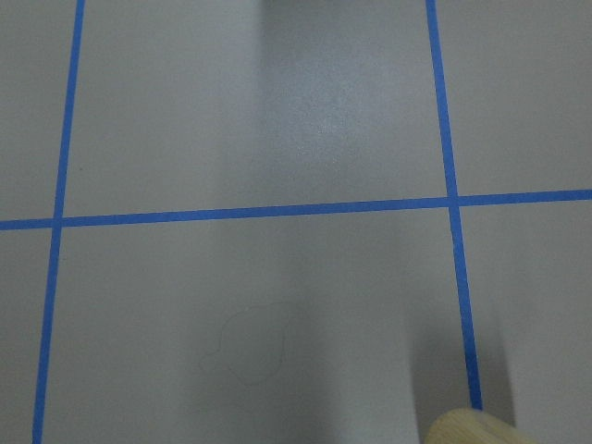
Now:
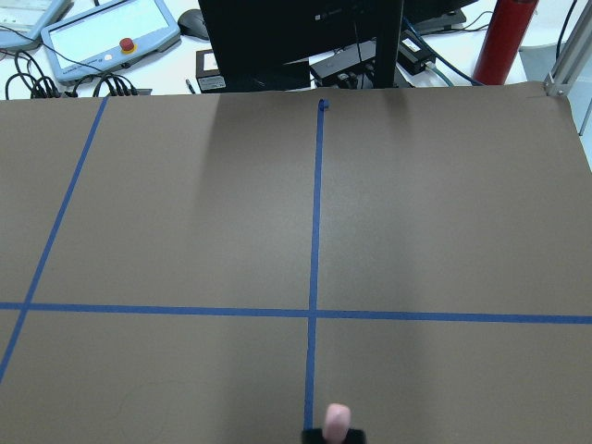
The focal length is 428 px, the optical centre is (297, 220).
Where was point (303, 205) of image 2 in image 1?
[417, 52]
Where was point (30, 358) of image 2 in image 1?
[83, 288]
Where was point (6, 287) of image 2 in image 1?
[23, 199]
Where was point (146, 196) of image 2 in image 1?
[187, 56]
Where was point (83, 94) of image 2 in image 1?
out of view
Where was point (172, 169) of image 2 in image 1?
[215, 13]
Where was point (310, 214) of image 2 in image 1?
[428, 63]
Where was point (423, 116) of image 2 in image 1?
out of view
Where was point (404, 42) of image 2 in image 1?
out of view
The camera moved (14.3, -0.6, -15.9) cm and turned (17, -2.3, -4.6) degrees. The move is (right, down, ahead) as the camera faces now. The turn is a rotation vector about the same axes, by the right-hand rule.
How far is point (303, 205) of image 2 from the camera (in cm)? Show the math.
Match in image 1: (417, 52)
Lens distortion: small
Corrected for the turn = (417, 52) rotated by (-17, 2.3, 4.6) degrees = (435, 196)
Disparity in x = 435 - 303 = 132 px
Pixels from centre = 435 - 297 = 138 px
Depth = (focal length * move right - pixels from centre * move ahead) / disparity = (428 * 14.3 - 138 * (-15.9)) / 132 = (6120.4 - (-2194.2)) / 132 = 8314.6 / 132 = 63.0 cm
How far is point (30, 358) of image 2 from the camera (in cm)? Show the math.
Match in image 1: (83, 288)
Lens distortion: small
Corrected for the turn = (83, 288) rotated by (-17, 2.3, 4.6) degrees = (76, 407)
Disparity in y = 407 - 358 = 49 px
Pixels from centre = 407 - 220 = 187 px
Depth = (focal length * move down - pixels from centre * move ahead) / disparity = (428 * (-0.6) - 187 * (-15.9)) / 49 = (-256.8 - (-2973.3)) / 49 = 2716.5 / 49 = 55.4 cm
